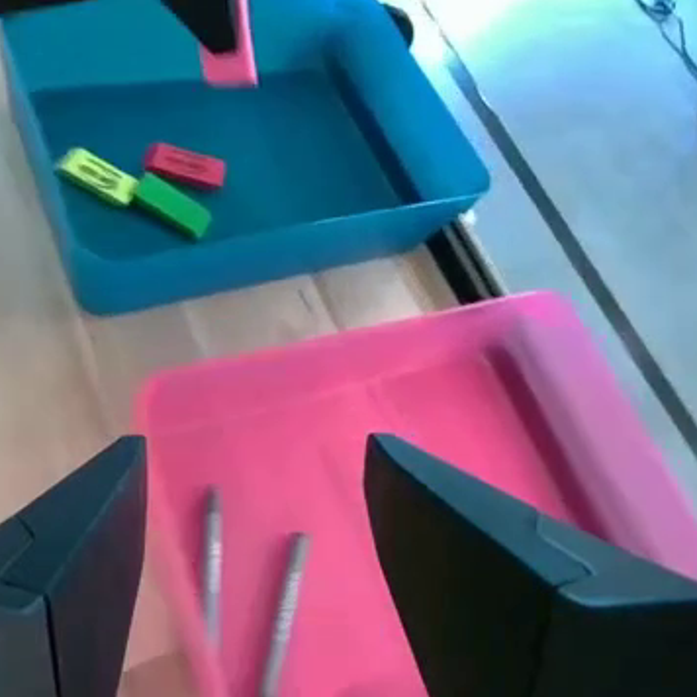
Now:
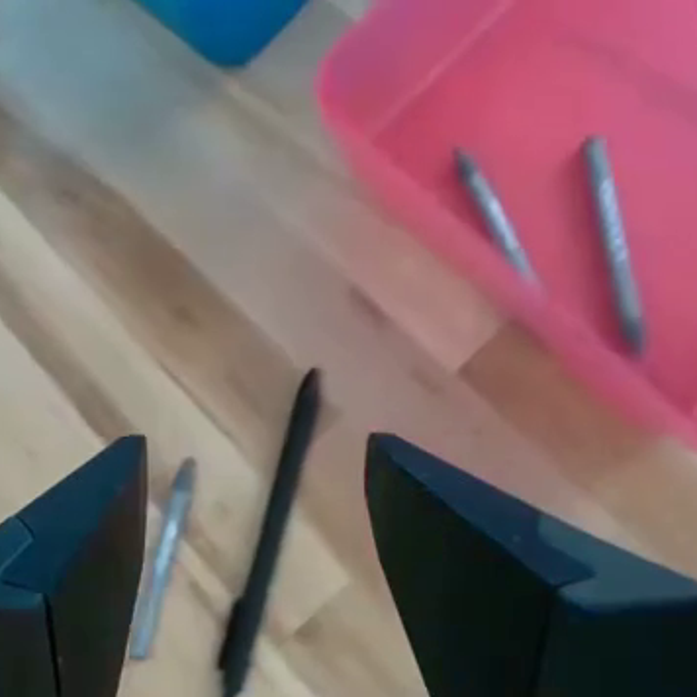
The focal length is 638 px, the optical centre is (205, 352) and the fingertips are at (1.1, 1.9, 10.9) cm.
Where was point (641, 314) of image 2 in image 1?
[274, 692]
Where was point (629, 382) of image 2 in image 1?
out of view
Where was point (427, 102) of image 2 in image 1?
[210, 434]
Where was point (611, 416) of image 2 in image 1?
out of view
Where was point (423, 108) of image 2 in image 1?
[205, 441]
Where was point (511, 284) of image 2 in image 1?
[195, 626]
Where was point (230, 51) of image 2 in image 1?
[93, 302]
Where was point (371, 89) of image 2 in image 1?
[178, 406]
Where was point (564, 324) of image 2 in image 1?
[215, 681]
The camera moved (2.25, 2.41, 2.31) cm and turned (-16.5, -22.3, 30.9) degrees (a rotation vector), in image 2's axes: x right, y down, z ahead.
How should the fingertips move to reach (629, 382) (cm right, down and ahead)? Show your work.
In image 1: out of view, so can't triangulate
Depth by eye ≈ 23.6 cm
Right of the camera ≈ 15.9 cm
Down from the camera ≈ 1.1 cm
From the fingertips = (right, down, depth) - fingertips = (15.9, 1.1, 23.6) - (1.1, 1.9, 10.9) = (14.8, -0.8, 12.7) cm
Between the fingers? no
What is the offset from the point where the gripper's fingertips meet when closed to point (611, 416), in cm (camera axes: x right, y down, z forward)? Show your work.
In image 1: out of view, so can't triangulate
Depth by eye ≈ 24.3 cm
Right of the camera = (x - centre x) · depth / focal length = (611 - 205) · 24.3 / 638 = 15.5 cm
Down from the camera = (y - centre y) · depth / focal length = (416 - 352) · 24.3 / 638 = 2.4 cm
From the fingertips = (right, down, depth) - fingertips = (15.5, 2.4, 24.3) - (1.1, 1.9, 10.9) = (14.4, 0.5, 13.4) cm
Between the fingers? no
